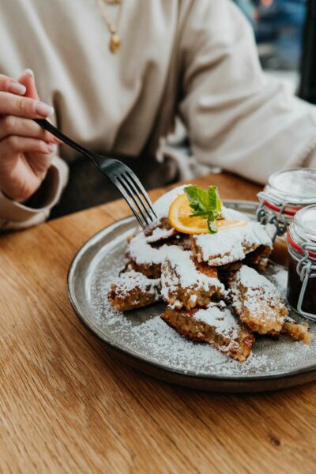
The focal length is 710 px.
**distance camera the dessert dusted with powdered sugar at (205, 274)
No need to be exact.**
23in

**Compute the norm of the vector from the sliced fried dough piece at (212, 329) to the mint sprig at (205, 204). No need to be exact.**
5in

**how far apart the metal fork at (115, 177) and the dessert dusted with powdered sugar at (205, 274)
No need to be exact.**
6in

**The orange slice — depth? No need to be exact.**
24in

